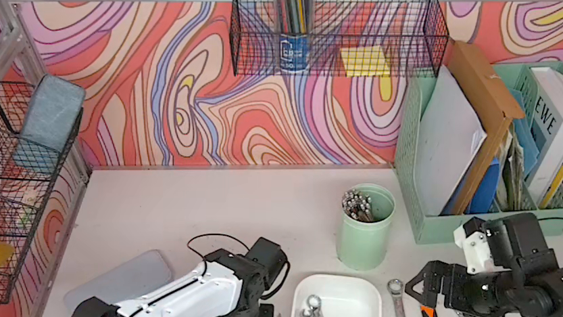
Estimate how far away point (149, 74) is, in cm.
107.1
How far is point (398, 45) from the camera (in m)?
1.030
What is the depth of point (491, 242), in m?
0.643
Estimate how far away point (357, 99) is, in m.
1.128
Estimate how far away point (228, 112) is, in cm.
114.5
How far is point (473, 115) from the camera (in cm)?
91.0
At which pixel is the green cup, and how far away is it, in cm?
(363, 243), 98.4 cm
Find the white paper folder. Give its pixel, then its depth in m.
(452, 120), 0.974 m
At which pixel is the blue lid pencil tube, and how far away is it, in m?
(294, 18), 0.794 m
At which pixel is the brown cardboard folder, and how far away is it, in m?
(494, 108), 0.859 m
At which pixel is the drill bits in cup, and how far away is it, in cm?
(359, 206), 92.1 cm
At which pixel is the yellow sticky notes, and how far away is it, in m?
(374, 61), 0.931 m
